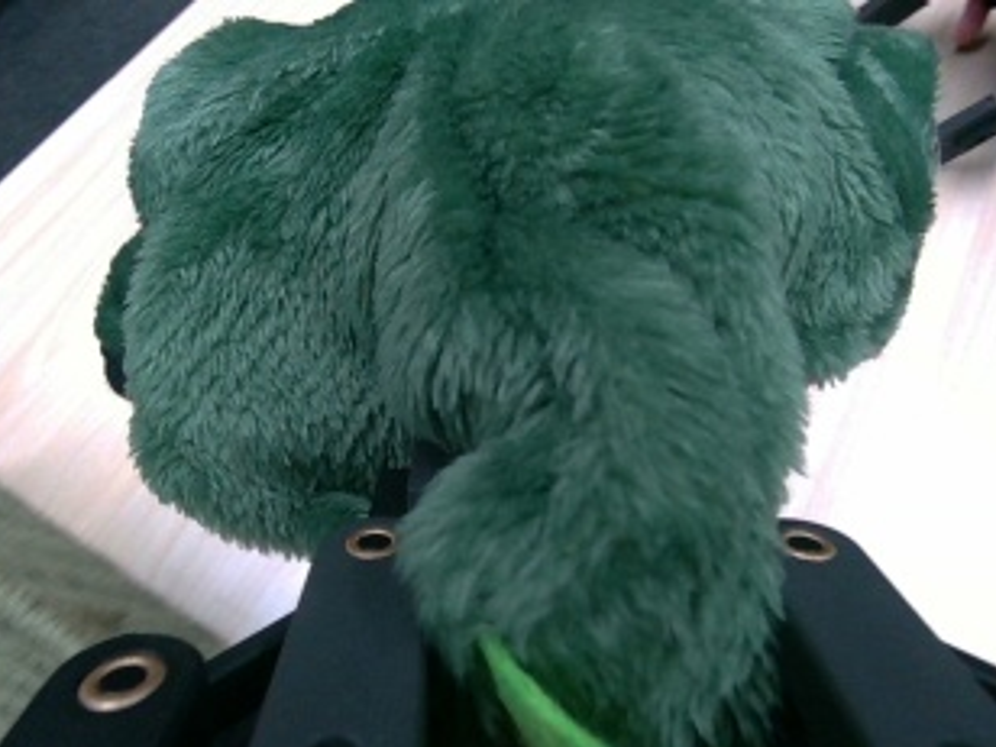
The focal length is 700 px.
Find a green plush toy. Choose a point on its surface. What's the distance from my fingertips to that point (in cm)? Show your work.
Where the fingertips would meet: at (545, 435), depth ≈ 11.4 cm
Green plush toy: at (535, 221), depth ≈ 7.9 cm
Ahead = object depth − fingertip depth = 7.9 − 11.4 = -3.5 cm
Right of the fingertips ≈ -0.4 cm
Down from the fingertips ≈ -2.6 cm
Distance = √(ahead² + right² + down²) = √((-3.5)² + (-0.4)² + (-2.6)²) = 4.4 cm
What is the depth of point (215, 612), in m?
0.290
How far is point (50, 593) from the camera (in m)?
0.199
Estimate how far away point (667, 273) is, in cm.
7.5
